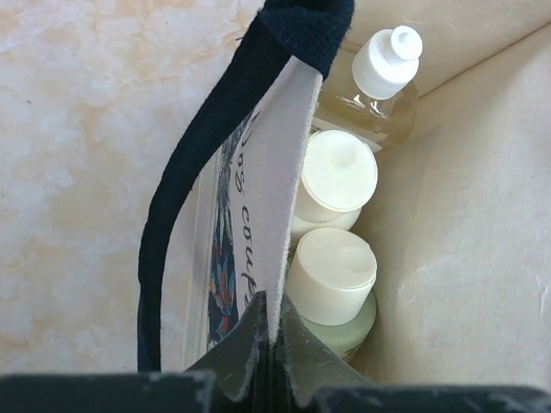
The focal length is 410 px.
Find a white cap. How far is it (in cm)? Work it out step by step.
Location: (386, 63)
Edges: (368, 40), (409, 81)
Span in pixels = √((409 - 368)² + (81 - 40)²) = 58 px
True span ≈ 2.9 cm
Depth = focal length · true span / span in pixels = 410 · 2.9 / 58 = 20.5 cm
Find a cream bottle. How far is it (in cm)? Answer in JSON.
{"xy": [369, 96], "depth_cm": 22.4}
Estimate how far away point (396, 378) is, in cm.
22.9
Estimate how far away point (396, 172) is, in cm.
25.9
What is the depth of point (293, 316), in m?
0.121
